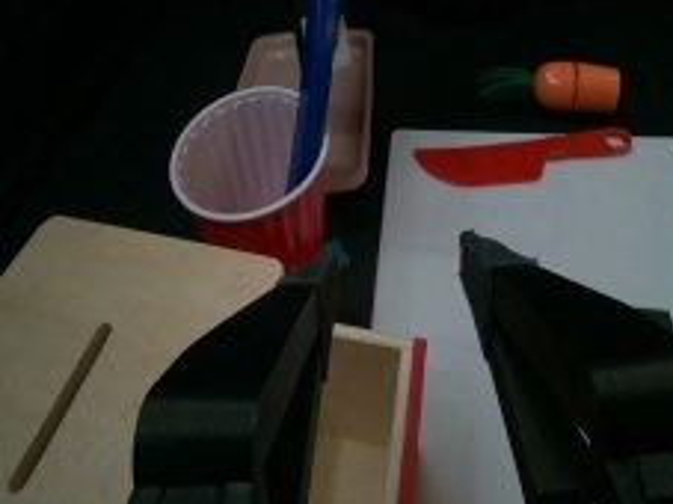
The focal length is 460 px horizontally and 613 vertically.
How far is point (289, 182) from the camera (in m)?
0.30
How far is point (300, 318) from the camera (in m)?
0.10
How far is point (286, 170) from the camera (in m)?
0.33
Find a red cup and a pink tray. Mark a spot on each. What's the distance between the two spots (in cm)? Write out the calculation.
Red cup: at (229, 167), depth ≈ 31.4 cm
Pink tray: at (274, 60), depth ≈ 51.7 cm
Gap across the image ≈ 9.9 cm
Depth gap = 51.7 − 31.4 = 20.3 cm
Straight-line distance = √(gap across the image² + depth gap²) = √(9.9² + 20.3²) = 22.6 cm
